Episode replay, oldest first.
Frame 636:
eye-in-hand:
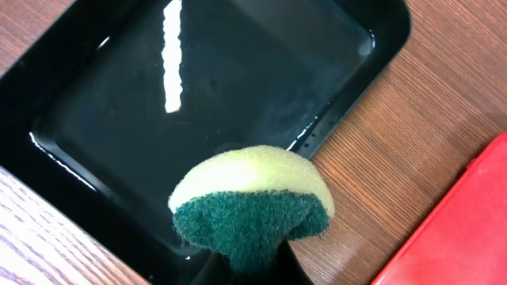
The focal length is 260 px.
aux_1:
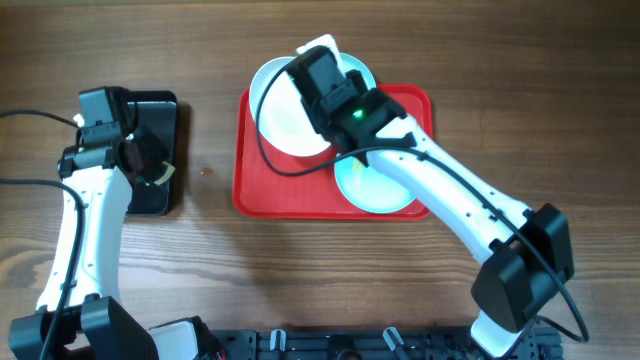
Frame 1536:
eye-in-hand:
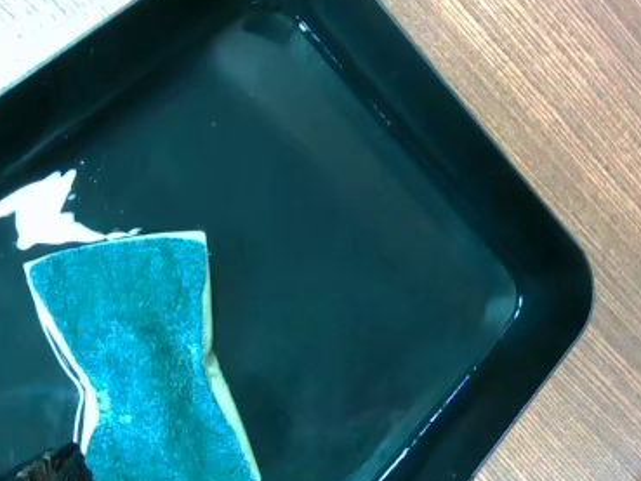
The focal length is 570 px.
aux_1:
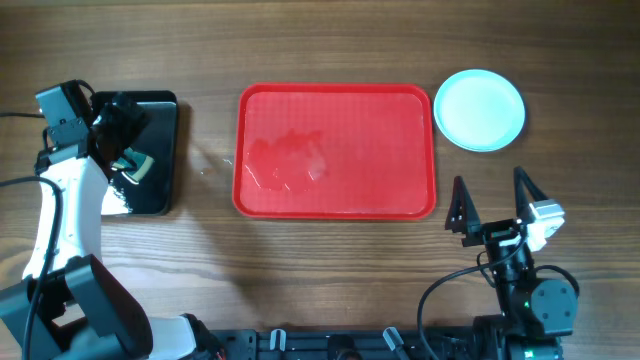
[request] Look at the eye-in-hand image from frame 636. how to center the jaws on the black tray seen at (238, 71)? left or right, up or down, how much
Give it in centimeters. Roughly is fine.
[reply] 1 cm to the left / 3 cm up
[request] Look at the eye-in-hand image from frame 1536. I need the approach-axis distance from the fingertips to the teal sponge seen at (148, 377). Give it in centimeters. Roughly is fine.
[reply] about 7 cm
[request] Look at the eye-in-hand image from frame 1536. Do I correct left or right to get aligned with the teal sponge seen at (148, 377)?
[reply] left
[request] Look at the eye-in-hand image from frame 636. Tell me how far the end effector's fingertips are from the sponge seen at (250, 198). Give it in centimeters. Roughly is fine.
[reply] about 4 cm
